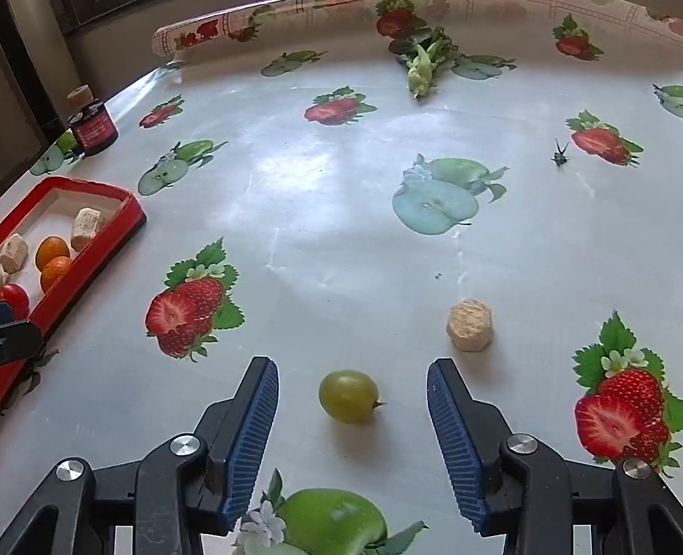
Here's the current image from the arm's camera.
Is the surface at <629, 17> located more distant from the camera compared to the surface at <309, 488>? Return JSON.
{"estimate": true}
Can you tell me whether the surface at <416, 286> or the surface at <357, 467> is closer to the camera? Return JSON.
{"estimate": "surface at <357, 467>"}
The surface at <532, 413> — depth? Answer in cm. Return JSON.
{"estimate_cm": 17.1}
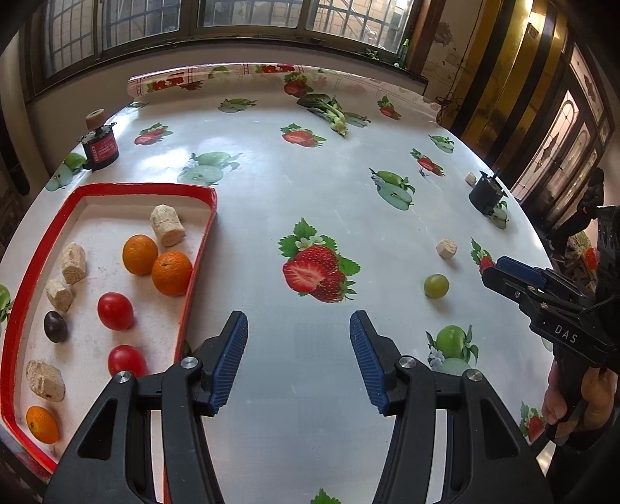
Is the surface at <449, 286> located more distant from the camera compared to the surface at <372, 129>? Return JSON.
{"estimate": false}
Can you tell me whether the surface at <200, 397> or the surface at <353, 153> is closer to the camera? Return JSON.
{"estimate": "surface at <200, 397>"}
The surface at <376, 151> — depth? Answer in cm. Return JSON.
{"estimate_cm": 38.9}
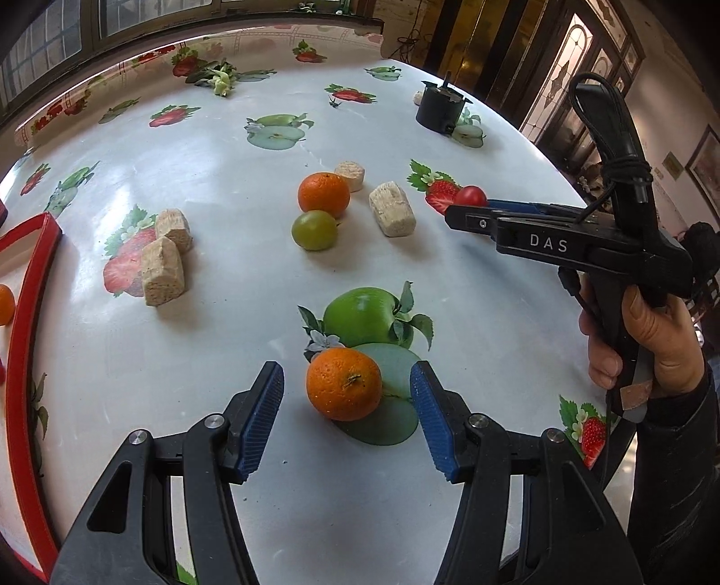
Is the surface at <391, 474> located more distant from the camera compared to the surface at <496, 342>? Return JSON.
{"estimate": false}
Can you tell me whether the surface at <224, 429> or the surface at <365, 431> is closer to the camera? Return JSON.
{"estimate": "surface at <224, 429>"}
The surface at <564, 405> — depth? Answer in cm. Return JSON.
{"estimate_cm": 14.8}
